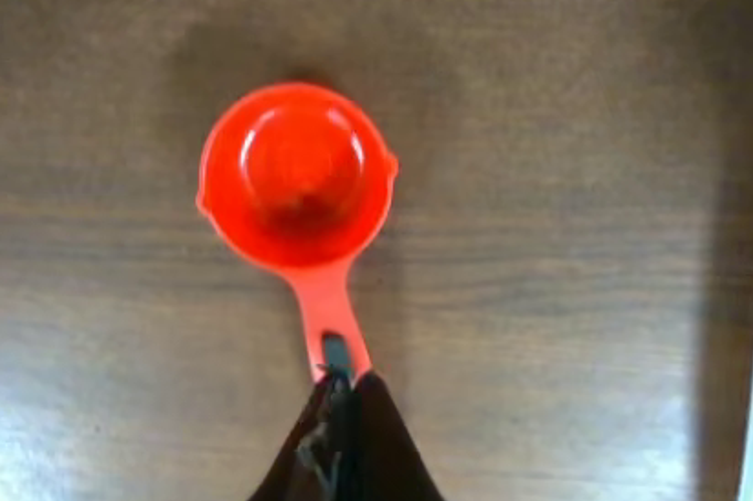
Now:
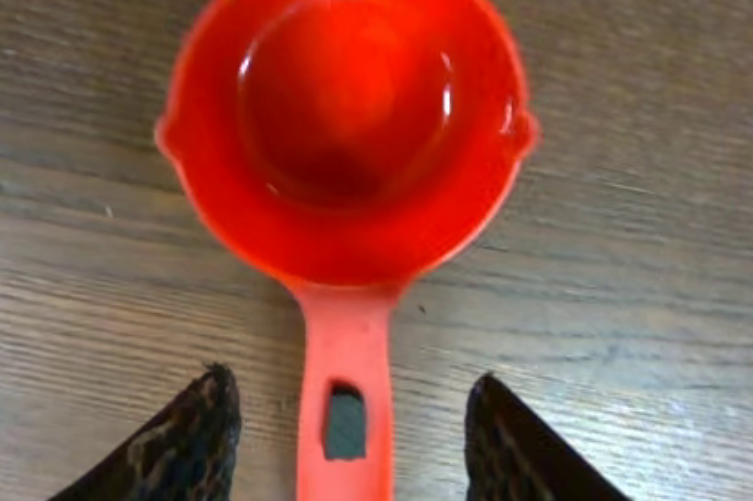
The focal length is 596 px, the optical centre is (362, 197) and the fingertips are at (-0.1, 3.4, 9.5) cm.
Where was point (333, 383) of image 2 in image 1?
[322, 332]
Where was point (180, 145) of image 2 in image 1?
[210, 205]
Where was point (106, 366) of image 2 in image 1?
[194, 344]
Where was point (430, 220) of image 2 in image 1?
[359, 223]
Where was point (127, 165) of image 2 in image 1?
[192, 221]
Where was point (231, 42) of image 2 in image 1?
[229, 147]
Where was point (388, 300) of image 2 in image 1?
[341, 269]
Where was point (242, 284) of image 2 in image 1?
[264, 282]
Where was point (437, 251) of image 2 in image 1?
[363, 238]
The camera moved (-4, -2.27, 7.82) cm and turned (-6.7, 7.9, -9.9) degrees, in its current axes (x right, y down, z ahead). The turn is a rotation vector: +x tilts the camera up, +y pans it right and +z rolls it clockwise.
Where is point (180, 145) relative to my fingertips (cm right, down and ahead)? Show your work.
Same point in image 1: (210, 205)
Lens distortion: small
With the camera's turn undone = (210, 205) rotated by (6.7, -7.9, 9.9) degrees = (125, 99)
Parallax in x = 125 − 180 = -55 px
Pixels from centre = 125 − 362 = -237 px
Depth = (focal length × move right − pixels from centre × move ahead) / parallax = (596 × (-4) − (-237) × 7.82) / (-55) = (-2384 − (-1853.34)) / (-55) = -530.66 / (-55) = 9.6 cm
Right of the camera = (x − centre x) × depth / focal length = (180 − 362) × 9.6 / 596 = -2.9 cm
Down from the camera = (y − centre y) × depth / focal length = (145 − 197) × 9.6 / 596 = -0.8 cm
Offset = (right, down, depth) − fingertips = (-2.9, -0.8, 9.6) − (-0.1, 3.4, 9.5) = (-2.8, -4.2, 0.1) cm
Would the fingertips close on that exact spot? no
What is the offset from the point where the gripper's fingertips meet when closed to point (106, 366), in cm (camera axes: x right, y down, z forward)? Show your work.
Same point in image 1: (194, 344)
Lens distortion: small
With the camera's turn undone = (194, 344) rotated by (6.7, -7.9, 9.9) degrees = (88, 239)
Parallax in y = 239 − 366 = -127 px
Pixels from centre = 239 − 197 = 42 px
Depth = (focal length × move down − pixels from centre × move ahead) / parallax = (596 × (-2.27) − 42 × 7.82) / (-127) = (-1352.92 − 328.44) / (-127) = -1681.36 / (-127) = 13.2 cm
Right of the camera = (x − centre x) × depth / focal length = (106 − 362) × 13.2 / 596 = -5.7 cm
Down from the camera = (y − centre y) × depth / focal length = (366 − 197) × 13.2 / 596 = 3.7 cm
Offset = (right, down, depth) − fingertips = (-5.7, 3.7, 13.2) − (-0.1, 3.4, 9.5) = (-5.6, 0.3, 3.7) cm
Would the fingertips close on that exact spot? no
